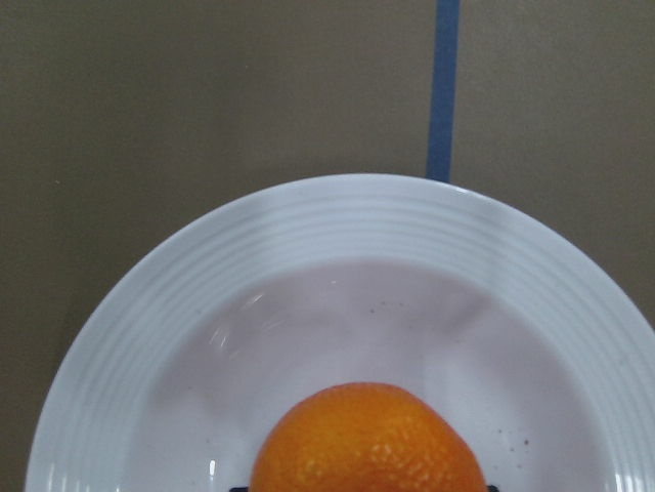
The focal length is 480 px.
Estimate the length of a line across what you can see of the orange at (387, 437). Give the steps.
True span ≈ 5.9 cm
Endpoints: (268, 437), (460, 437)
Apparent span = 460 − 268 = 192 px
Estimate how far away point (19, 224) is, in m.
0.196
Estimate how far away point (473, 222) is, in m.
0.161
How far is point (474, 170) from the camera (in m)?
0.194
